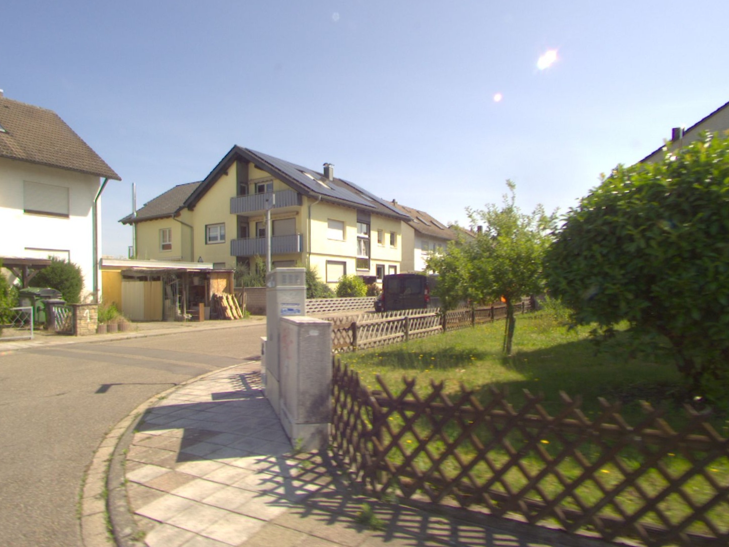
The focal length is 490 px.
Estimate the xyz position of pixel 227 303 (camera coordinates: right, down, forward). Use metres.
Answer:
(-6.52, 1.38, 22.78)

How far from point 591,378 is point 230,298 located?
61.4 feet

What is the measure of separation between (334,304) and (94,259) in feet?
42.2

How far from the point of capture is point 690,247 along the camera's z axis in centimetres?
444

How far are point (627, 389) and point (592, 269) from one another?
219cm

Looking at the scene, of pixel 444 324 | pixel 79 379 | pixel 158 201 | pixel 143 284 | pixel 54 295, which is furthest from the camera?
pixel 158 201

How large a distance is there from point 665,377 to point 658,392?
0.93 meters

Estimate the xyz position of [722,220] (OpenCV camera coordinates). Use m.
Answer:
(3.02, -0.43, 4.47)

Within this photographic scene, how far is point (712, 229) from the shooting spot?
4.53 metres

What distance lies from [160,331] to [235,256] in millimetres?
17216

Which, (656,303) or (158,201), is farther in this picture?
(158,201)

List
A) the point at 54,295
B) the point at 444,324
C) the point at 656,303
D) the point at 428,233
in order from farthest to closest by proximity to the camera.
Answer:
the point at 428,233 → the point at 54,295 → the point at 444,324 → the point at 656,303

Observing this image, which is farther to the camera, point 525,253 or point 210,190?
point 210,190

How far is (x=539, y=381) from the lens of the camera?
21.6 ft

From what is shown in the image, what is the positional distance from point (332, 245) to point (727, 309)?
2935cm

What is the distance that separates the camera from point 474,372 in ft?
23.5

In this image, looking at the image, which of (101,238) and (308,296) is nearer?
(308,296)

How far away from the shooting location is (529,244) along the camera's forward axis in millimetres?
8837

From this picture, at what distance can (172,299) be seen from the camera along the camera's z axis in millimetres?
22270

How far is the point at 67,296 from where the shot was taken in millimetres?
19975

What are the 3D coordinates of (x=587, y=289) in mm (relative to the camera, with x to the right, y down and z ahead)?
(2205, 156, 5111)

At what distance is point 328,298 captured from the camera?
28.6 meters

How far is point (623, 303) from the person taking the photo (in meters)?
4.85
